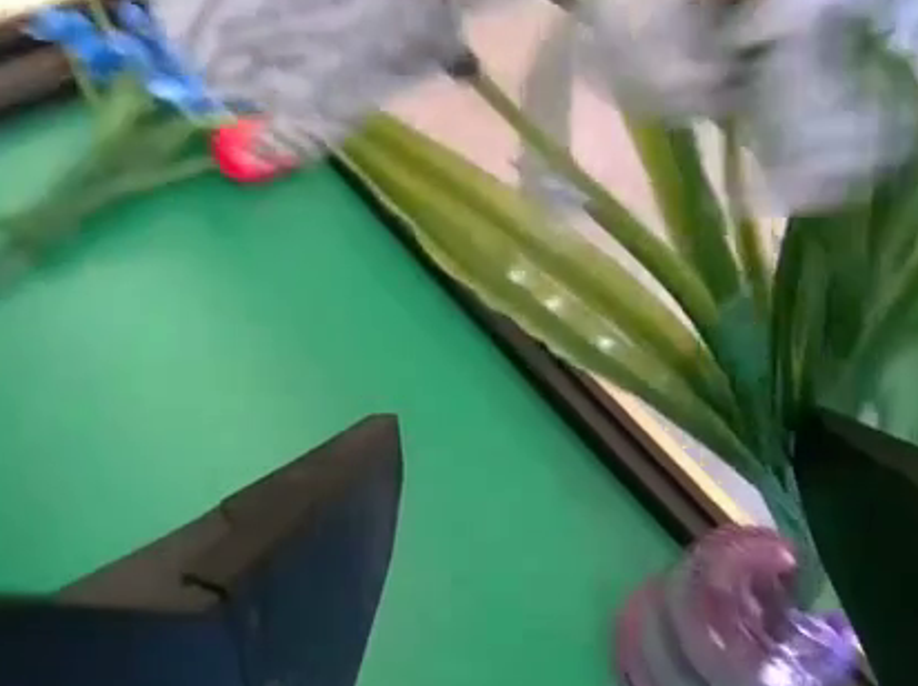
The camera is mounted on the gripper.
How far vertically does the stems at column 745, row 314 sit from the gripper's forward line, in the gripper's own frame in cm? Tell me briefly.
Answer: Estimate: 1.8 cm up.
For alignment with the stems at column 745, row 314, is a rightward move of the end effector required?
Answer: yes
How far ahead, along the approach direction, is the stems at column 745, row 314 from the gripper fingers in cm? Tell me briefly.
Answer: 1.3 cm along the approach axis.
